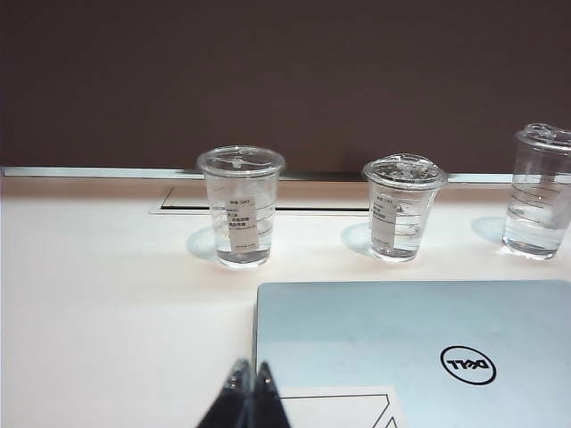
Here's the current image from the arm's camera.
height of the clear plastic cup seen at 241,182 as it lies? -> I'd say 4.9 inches.
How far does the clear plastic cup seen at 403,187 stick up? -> Its top is 4.6 inches up.
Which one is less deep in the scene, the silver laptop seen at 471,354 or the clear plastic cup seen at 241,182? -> Closer: the silver laptop
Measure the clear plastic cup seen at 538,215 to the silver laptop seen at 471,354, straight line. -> Estimated: 9.9 inches.
